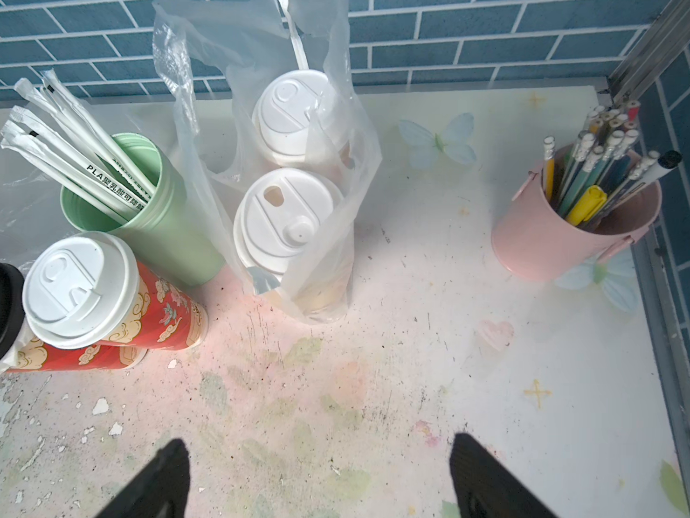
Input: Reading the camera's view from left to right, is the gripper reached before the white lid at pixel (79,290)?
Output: No.
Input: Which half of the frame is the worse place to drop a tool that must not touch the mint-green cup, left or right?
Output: Left.
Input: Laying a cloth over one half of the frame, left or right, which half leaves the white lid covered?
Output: Left.
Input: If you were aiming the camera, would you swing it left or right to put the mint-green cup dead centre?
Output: Left.
